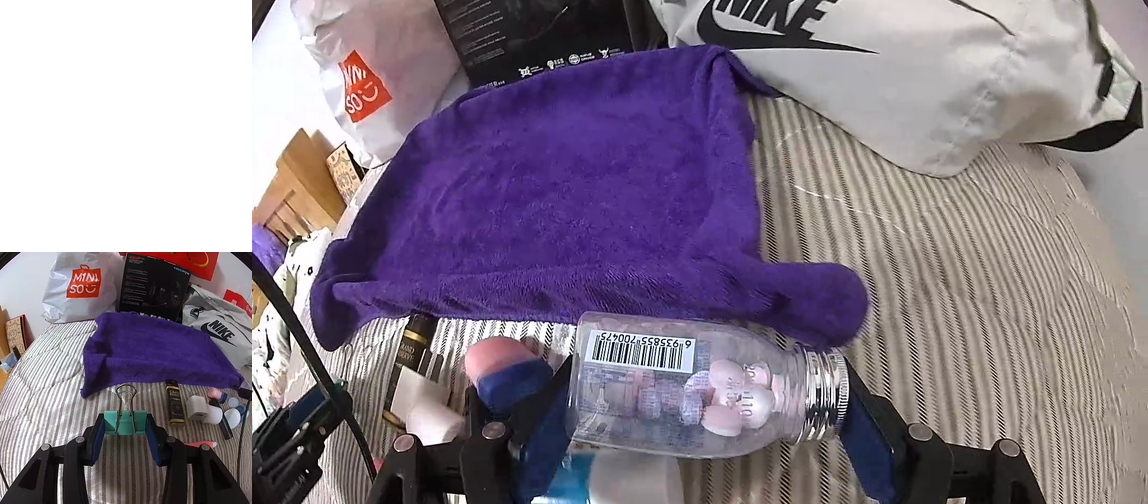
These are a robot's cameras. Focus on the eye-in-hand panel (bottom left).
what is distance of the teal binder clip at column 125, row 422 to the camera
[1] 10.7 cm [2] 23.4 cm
1
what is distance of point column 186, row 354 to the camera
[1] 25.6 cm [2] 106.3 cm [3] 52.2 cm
1
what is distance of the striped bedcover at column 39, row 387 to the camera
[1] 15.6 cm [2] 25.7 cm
1
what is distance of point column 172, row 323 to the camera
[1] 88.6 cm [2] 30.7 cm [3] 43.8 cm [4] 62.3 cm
2
